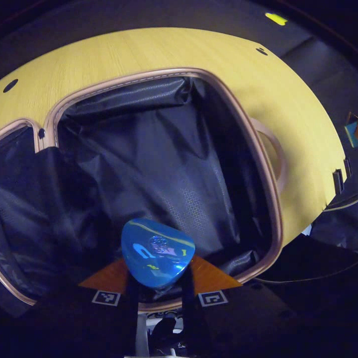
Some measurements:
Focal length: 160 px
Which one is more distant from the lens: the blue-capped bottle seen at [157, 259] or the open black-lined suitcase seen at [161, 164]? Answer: The open black-lined suitcase.
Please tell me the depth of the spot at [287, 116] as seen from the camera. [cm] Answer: 32.7 cm.
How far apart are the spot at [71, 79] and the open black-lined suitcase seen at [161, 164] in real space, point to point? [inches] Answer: 11.7 in.
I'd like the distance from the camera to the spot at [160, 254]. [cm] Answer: 8.4 cm.
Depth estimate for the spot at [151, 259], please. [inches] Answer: 3.2 in.
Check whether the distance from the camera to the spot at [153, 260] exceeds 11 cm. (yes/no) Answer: No.
